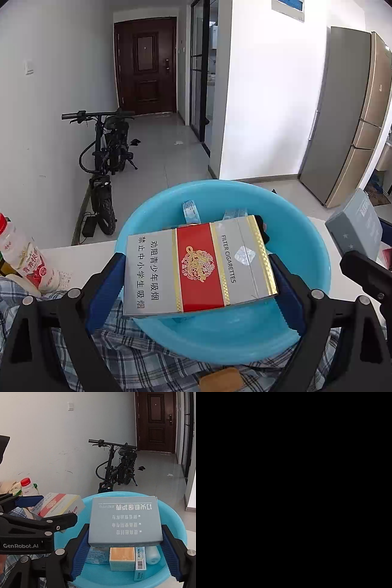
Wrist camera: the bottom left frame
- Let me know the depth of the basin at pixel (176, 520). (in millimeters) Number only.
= 257
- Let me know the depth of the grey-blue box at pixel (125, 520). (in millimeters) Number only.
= 106
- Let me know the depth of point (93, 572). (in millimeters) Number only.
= 289
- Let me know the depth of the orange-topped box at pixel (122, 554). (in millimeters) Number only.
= 267
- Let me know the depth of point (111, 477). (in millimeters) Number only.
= 1477
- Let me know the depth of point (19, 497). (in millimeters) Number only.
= 190
